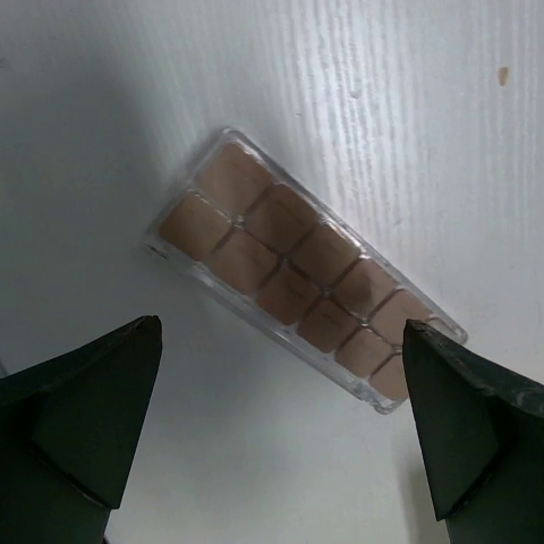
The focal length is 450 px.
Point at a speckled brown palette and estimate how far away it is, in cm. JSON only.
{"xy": [309, 282], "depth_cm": 16.3}
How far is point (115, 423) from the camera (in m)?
0.114
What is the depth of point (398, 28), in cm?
14.4
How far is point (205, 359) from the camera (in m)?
0.182
